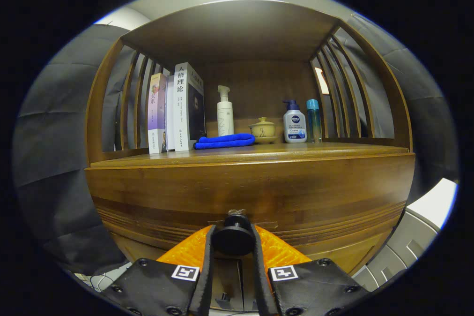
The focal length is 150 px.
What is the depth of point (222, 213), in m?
0.16
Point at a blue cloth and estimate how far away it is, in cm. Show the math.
Pixel: (242, 139)
Opposite edges: (195, 143), (255, 138)
Apparent size = √((255 − 195)² + (143 − 138)²) = 60 px
Real size ≈ 13.5 cm
Depth = focal length × real size ÷ apparent size = 150 × 13.5 ÷ 60 = 33.8 cm
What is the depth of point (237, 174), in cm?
14.5
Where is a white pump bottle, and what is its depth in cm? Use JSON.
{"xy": [225, 105], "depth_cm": 38.1}
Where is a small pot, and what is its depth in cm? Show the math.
Pixel: (262, 129)
Opposite edges: (249, 127), (274, 127)
Apparent size = 274 − 249 = 25 px
Real size ≈ 6.9 cm
Depth = focal length × real size ÷ apparent size = 150 × 6.9 ÷ 25 = 41.4 cm
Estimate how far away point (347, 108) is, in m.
0.28
